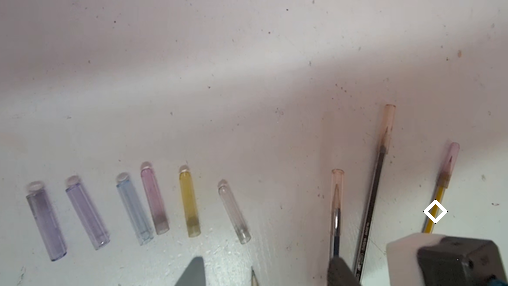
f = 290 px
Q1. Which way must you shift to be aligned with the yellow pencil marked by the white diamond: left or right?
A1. Right, judging by the image.

